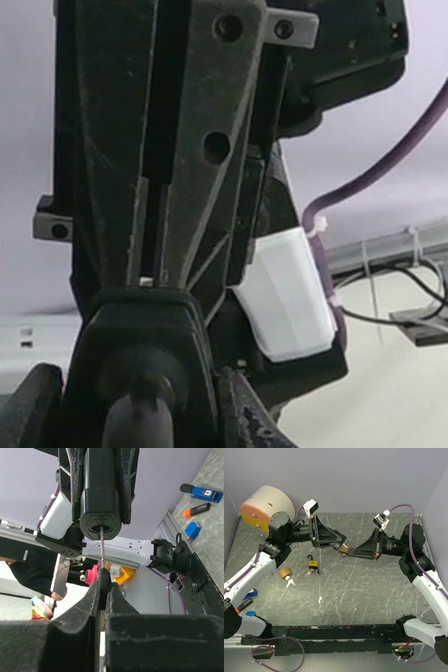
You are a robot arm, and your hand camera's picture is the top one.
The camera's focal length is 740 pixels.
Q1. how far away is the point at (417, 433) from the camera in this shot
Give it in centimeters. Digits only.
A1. 152.4

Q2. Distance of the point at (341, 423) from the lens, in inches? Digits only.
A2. 58.2

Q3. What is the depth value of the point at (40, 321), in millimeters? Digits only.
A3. 548

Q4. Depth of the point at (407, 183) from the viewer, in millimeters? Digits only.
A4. 825

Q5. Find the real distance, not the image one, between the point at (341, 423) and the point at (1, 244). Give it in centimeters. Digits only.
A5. 88.6

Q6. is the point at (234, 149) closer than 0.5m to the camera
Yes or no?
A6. Yes.

